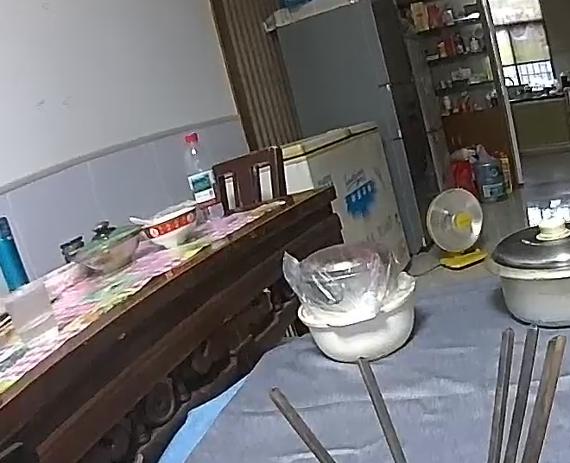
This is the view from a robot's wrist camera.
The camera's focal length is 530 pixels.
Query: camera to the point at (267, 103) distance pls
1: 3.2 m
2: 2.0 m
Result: 1
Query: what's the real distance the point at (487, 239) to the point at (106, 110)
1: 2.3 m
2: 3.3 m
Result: 1
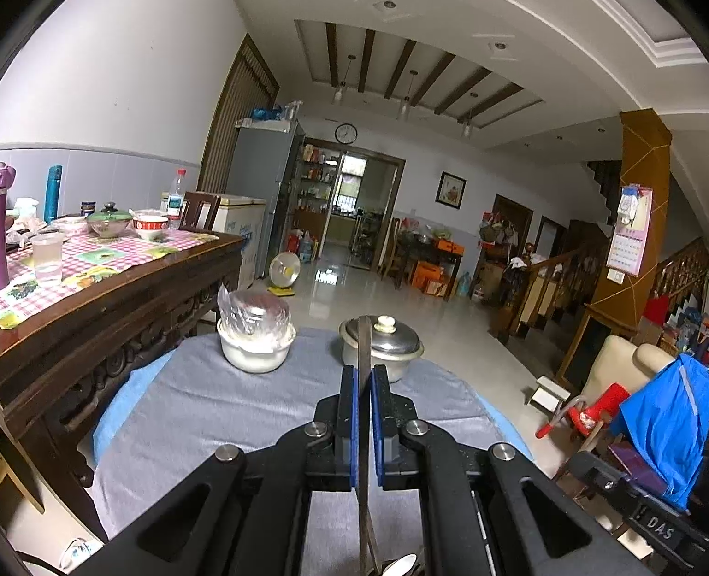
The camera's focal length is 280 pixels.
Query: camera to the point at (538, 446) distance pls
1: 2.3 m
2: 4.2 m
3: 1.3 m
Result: 3
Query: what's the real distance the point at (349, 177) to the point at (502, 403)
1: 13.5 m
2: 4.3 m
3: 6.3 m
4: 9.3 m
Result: 2
